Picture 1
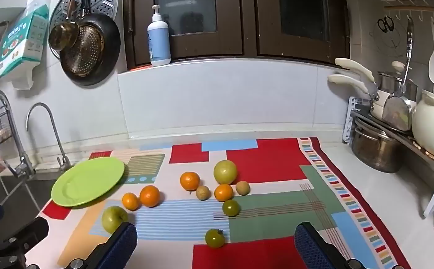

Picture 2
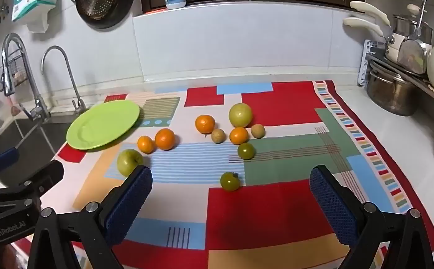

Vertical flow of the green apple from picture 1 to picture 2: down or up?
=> up
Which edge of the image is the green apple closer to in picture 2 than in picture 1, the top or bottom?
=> top
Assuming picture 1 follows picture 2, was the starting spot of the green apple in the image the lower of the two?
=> no
